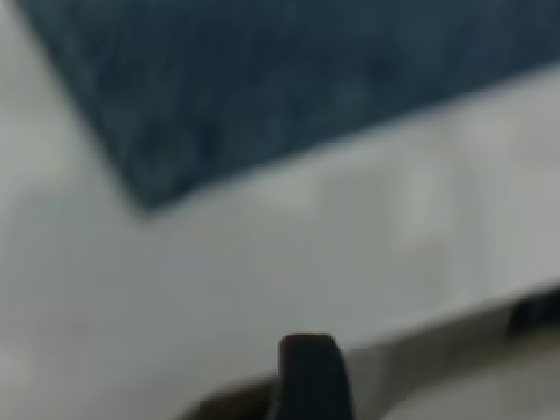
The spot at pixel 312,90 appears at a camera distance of 27.7cm.
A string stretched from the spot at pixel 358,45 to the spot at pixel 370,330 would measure 8.2cm.
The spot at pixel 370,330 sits 28.8cm from the camera.
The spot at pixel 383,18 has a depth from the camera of 27.7cm.
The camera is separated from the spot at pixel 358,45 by 27.7cm.
